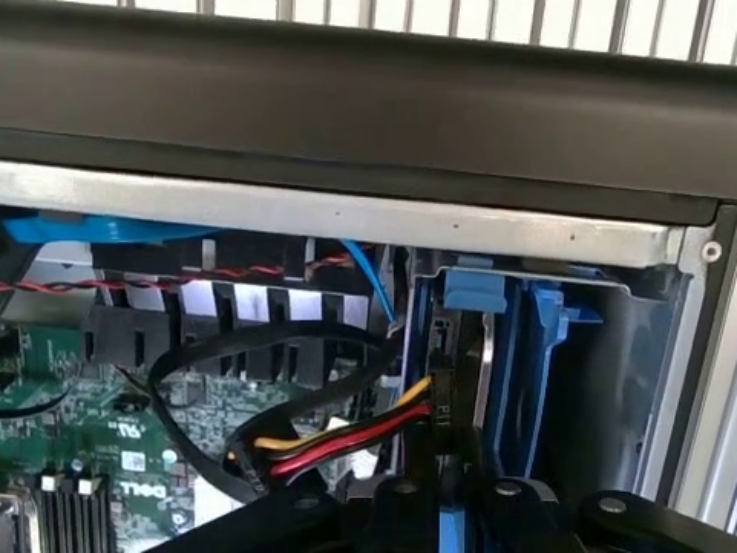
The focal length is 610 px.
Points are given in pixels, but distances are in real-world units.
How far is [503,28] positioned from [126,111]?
0.684ft

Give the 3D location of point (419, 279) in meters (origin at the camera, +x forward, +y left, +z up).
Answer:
(0.163, -0.014, -0.001)

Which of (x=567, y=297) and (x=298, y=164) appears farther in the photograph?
(x=567, y=297)

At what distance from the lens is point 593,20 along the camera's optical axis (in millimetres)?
285

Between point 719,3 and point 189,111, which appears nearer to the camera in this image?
point 189,111

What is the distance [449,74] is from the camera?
0.14 meters

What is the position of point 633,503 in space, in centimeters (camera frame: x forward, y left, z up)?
(10.2, -4.6, -4.0)

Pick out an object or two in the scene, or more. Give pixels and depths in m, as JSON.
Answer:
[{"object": "motherboard", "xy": [45, 469], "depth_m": 0.343}]

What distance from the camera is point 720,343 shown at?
1.047 feet

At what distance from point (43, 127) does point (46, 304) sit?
0.22m

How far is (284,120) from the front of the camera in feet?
0.45

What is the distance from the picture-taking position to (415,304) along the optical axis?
0.17 meters

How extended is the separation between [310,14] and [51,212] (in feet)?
0.61

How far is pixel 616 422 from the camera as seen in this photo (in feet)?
0.63

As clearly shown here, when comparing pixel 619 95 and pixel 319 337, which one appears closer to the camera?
pixel 619 95

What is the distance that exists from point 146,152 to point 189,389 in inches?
8.21

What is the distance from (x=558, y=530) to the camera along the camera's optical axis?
90mm

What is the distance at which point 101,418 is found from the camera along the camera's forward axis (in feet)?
1.11
